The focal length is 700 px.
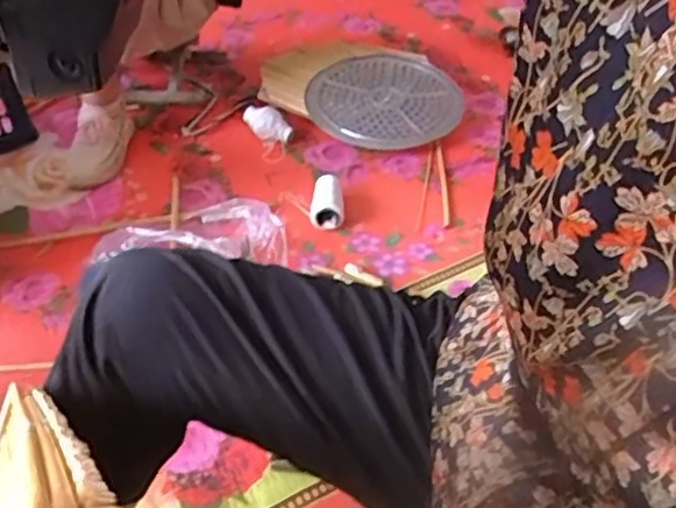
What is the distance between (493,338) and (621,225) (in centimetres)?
18.0

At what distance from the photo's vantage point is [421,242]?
1145mm

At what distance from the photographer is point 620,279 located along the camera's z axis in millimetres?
257

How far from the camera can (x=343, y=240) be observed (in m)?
1.146

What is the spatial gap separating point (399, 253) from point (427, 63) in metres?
0.620

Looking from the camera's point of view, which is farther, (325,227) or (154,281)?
(325,227)

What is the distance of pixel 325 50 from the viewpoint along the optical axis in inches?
70.06

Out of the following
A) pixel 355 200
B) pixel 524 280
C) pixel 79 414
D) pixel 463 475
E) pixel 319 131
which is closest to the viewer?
pixel 524 280

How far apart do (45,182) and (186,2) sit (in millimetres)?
431

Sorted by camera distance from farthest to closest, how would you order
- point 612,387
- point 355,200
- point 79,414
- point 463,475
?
point 355,200, point 79,414, point 463,475, point 612,387

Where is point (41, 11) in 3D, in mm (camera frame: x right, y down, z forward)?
(-91, -75, 215)

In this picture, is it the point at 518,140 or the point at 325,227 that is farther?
the point at 325,227

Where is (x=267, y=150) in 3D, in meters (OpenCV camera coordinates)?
(-0.139, -0.201, 1.361)

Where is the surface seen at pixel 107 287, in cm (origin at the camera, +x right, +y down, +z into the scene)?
(-18.2, 2.6, 54.9)

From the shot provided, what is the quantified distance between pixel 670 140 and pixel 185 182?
110.3cm

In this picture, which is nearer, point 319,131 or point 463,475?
point 463,475

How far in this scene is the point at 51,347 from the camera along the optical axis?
93.0 cm

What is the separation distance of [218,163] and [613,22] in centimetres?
114.5

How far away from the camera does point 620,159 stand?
0.775ft

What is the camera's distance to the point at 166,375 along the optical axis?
54.1 centimetres

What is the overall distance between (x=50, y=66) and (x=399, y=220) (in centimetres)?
99.3

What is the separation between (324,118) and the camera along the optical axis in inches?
54.26

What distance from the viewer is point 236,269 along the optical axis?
55.4cm
